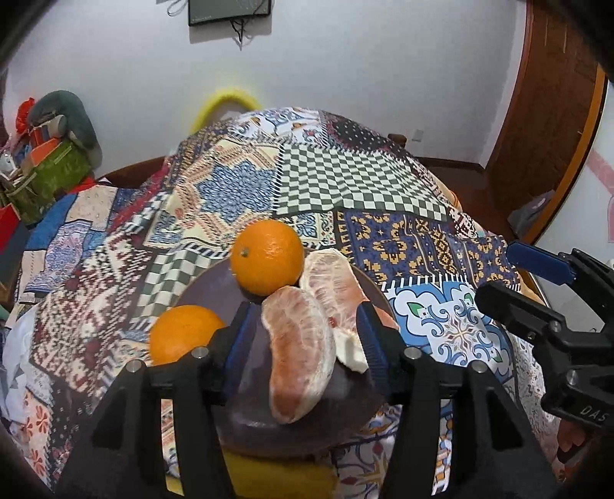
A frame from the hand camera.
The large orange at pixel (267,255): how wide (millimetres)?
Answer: about 62 millimetres
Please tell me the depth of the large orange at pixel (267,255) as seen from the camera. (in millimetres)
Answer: about 181 millimetres
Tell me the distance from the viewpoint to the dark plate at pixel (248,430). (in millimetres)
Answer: about 120 millimetres
